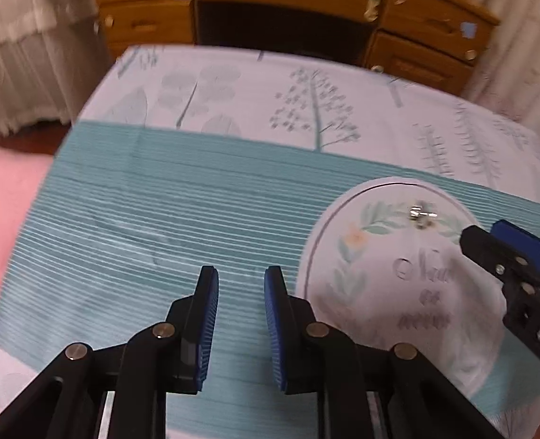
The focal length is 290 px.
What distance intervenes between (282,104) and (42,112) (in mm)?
1223

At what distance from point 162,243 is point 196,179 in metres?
0.060

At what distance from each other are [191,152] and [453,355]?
280 millimetres

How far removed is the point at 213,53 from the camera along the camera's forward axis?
31.0 cm

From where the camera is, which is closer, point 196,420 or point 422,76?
point 196,420

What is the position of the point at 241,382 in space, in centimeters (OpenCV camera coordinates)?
(-1.6, 10.5, 16.6)

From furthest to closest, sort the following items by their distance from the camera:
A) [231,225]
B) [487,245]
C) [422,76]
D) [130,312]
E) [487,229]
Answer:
[422,76] > [487,229] > [231,225] > [130,312] > [487,245]

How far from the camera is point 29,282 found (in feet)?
0.559

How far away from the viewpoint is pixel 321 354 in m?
0.075

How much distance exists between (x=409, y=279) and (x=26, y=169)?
55.8 centimetres

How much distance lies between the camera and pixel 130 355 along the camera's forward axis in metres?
0.066

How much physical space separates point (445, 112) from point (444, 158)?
9.1 centimetres

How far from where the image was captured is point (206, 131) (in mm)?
252

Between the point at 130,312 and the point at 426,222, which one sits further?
the point at 426,222

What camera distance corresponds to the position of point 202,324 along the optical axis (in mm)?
86

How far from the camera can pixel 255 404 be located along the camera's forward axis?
160 millimetres

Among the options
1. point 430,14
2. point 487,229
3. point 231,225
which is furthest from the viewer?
point 430,14

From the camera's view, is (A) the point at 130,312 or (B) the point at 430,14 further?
(B) the point at 430,14

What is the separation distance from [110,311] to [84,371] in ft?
0.442

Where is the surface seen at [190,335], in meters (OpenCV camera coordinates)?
(-0.023, 0.035, 0.080)

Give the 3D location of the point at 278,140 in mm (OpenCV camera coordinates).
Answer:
(8, -71, 254)

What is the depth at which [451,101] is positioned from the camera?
324 mm

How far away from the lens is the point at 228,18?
0.666 metres
